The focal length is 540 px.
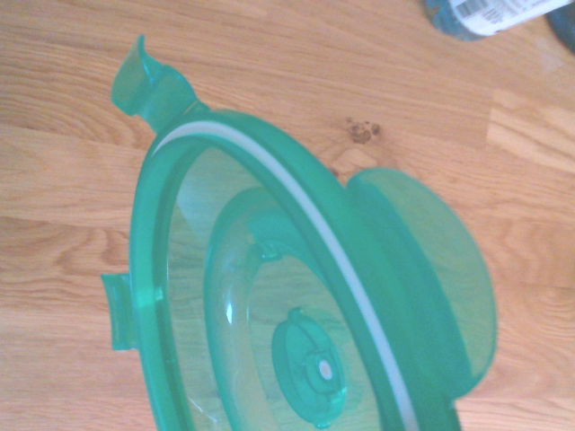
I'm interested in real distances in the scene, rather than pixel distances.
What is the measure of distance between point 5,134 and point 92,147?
0.150 ft

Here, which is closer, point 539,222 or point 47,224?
point 47,224

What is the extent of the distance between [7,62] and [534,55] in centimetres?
39.9

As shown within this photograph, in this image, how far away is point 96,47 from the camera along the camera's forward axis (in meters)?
0.325

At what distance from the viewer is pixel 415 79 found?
415 millimetres

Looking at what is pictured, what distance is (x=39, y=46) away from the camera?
31.3cm

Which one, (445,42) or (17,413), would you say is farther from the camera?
(445,42)

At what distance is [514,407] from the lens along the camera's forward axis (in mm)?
468

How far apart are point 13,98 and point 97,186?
6.6 centimetres

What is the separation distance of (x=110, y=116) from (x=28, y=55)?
0.177ft

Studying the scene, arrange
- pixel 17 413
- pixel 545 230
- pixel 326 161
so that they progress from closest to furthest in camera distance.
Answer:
pixel 17 413 < pixel 326 161 < pixel 545 230

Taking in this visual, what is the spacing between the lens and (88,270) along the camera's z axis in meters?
0.325

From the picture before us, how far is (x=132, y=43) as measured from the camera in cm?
33.3

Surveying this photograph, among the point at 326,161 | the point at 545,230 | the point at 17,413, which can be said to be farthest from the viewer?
the point at 545,230

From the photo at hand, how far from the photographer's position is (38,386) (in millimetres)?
314

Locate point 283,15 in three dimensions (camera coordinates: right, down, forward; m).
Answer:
(-0.004, -0.132, 0.371)

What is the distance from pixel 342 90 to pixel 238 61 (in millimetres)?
79

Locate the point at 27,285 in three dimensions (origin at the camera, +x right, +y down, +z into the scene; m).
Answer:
(-0.148, 0.043, 0.311)

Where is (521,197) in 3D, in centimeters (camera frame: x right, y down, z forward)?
(19.6, -1.2, 46.4)

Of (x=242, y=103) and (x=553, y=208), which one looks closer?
(x=242, y=103)

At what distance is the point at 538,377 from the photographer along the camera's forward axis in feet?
1.572

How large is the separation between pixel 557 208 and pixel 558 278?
0.204 feet

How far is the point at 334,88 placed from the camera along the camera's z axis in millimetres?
388
